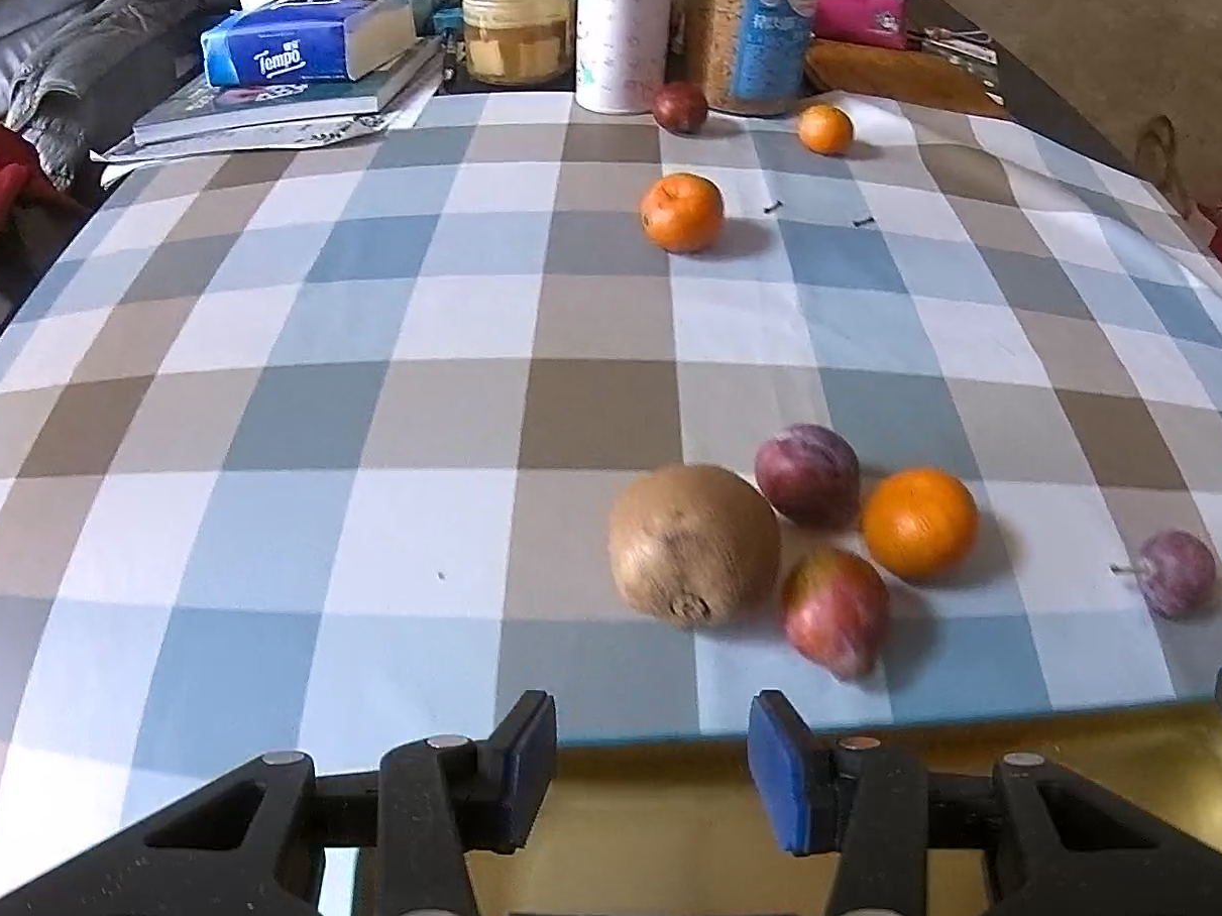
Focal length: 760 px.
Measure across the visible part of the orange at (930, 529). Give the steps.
True size ≈ 4.1 cm
Endpoints: (870, 492), (969, 554)
Size in the image = √((969 − 870)² + (554 − 492)²) = 117 px
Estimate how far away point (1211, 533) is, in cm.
28.8
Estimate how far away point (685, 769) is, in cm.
19.9
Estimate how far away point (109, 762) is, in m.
0.20
